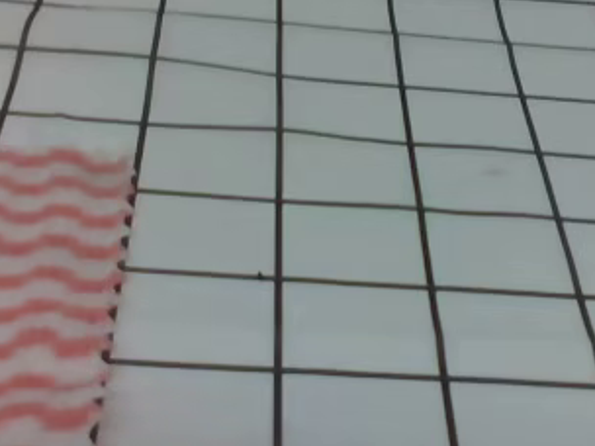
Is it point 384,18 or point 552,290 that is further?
point 384,18

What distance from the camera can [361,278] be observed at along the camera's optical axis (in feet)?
1.232

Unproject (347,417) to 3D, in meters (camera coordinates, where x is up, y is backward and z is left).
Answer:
(-0.054, -0.328, -0.014)

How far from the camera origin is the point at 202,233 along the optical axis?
38.3 cm

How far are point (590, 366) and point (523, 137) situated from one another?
12.2 centimetres

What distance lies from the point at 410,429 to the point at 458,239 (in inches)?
3.57

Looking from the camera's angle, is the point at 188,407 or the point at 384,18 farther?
the point at 384,18

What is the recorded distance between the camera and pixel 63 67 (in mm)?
450

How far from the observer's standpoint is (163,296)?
358mm

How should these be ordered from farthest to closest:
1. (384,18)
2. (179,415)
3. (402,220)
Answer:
(384,18) → (402,220) → (179,415)

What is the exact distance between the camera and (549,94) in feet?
1.577

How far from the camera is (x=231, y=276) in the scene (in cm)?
36.8

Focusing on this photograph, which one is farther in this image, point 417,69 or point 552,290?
point 417,69

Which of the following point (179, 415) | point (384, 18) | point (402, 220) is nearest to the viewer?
point (179, 415)

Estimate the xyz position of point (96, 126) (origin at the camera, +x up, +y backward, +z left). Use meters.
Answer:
(0.034, -0.422, 0.070)

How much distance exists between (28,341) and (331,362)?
86mm

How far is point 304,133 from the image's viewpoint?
1.431 ft

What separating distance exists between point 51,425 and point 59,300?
0.049m

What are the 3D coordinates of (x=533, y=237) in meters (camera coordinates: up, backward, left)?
(-0.005, -0.404, -0.081)

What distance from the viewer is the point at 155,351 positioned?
13.35 inches

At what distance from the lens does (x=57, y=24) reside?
0.473m

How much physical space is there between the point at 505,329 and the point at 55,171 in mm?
156

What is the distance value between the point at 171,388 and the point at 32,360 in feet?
0.126
